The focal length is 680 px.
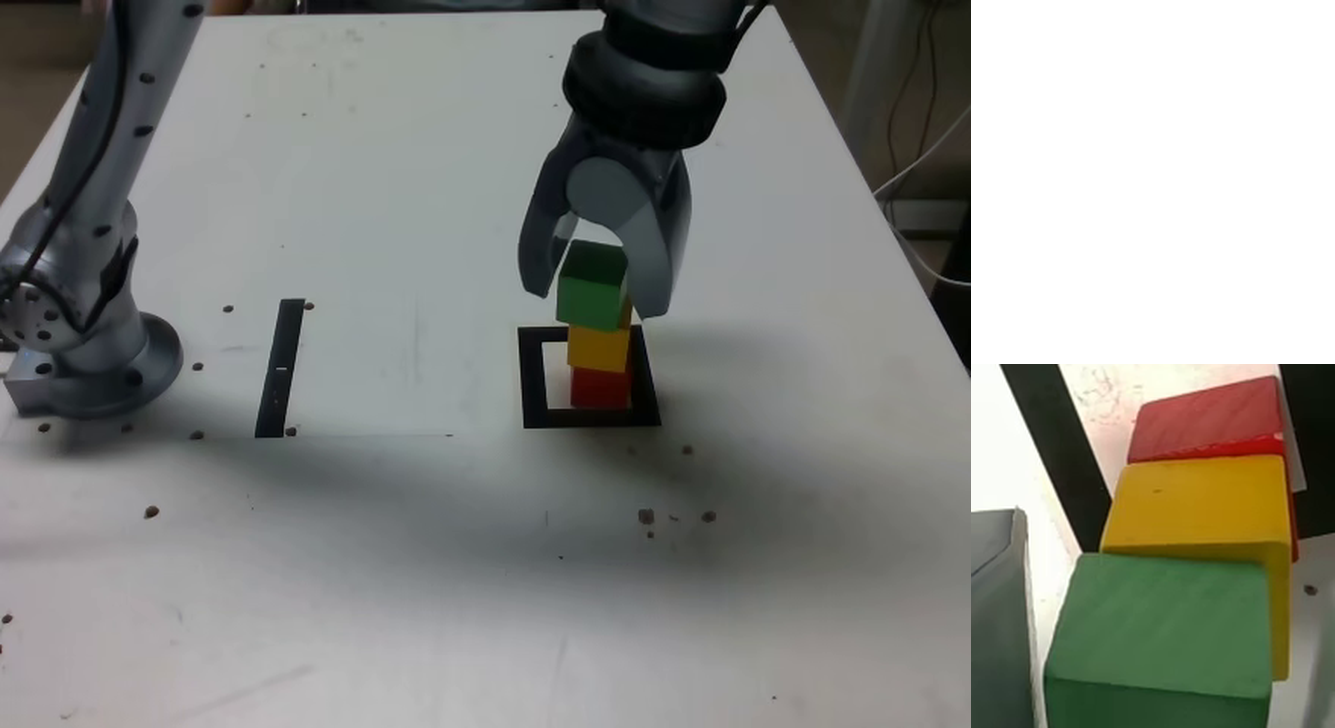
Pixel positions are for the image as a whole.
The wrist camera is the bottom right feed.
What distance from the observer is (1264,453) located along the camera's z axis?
0.180m

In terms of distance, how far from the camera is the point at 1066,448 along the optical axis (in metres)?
0.228

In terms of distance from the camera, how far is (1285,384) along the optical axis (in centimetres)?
21.2

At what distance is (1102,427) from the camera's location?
22.3 cm

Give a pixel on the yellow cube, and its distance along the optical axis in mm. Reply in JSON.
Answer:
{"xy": [1195, 505], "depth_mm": 162}

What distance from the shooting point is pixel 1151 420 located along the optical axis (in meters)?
0.205

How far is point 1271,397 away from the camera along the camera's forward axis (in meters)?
0.198

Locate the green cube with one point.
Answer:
(1165, 666)

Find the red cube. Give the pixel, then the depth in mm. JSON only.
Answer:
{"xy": [1208, 422], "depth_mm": 194}

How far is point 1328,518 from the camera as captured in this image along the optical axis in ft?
0.769

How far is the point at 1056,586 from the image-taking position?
0.855 feet

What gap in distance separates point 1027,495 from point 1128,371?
57 millimetres

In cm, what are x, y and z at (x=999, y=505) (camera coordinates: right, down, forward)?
(-5.6, -1.5, 24.3)

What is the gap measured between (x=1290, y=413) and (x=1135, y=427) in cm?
4.7

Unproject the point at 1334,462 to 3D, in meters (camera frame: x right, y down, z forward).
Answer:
(0.054, -0.025, 0.224)
